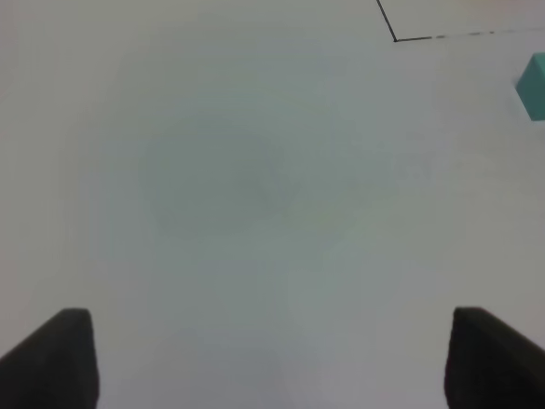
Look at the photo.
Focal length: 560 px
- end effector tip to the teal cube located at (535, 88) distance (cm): 42
